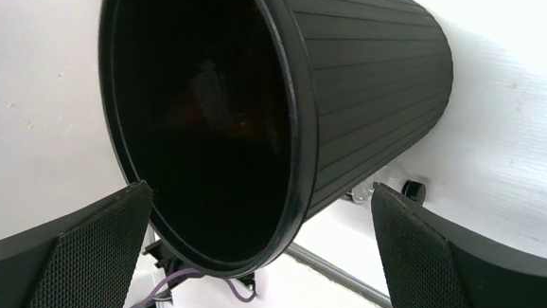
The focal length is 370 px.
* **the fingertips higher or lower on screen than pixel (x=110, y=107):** lower
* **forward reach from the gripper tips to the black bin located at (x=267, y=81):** 0.230m
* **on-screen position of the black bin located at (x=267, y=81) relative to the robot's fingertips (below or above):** above
